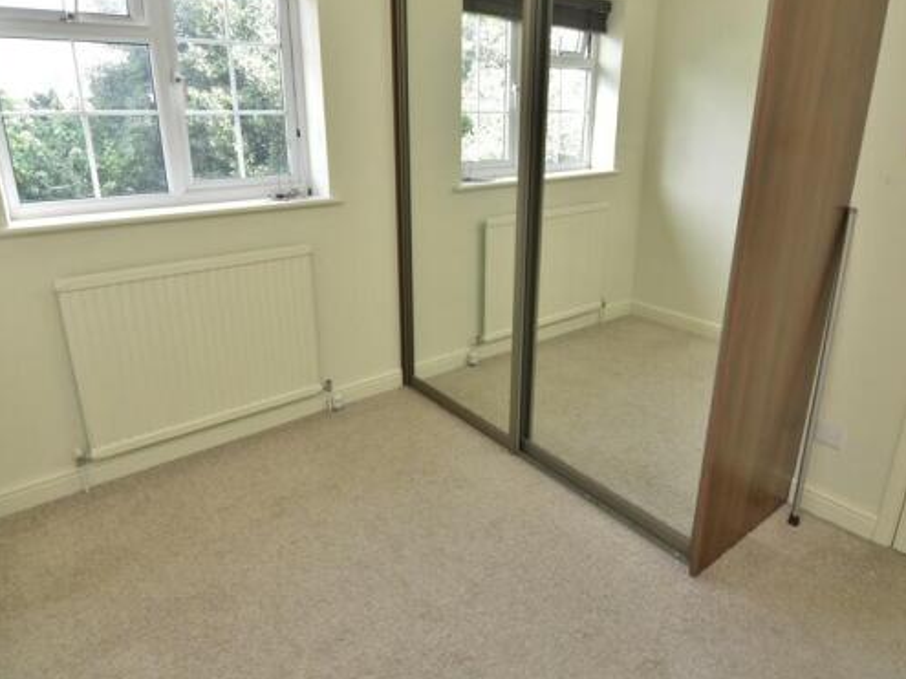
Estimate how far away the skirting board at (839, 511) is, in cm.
189.6
